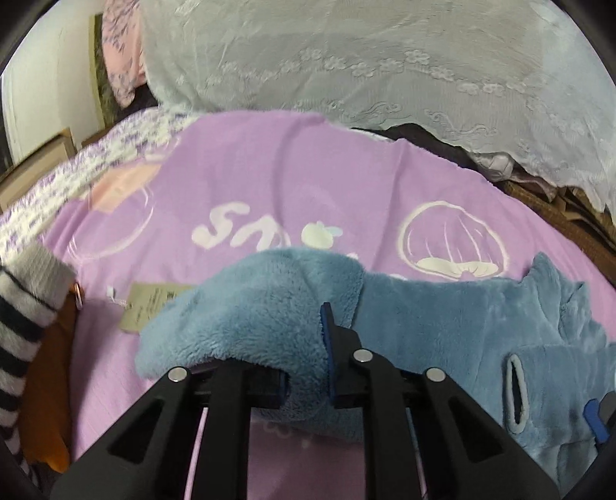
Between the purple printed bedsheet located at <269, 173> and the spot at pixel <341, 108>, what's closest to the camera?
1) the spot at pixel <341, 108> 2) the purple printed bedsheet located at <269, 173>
2

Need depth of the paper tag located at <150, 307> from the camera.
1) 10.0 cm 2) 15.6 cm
2

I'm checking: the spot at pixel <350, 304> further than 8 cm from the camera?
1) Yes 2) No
1

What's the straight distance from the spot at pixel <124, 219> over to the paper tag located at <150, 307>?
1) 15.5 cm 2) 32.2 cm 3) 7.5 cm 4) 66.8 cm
1

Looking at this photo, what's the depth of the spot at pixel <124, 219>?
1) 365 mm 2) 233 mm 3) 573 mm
2

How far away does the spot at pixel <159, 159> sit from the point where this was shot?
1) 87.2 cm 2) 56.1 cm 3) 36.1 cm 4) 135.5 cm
3

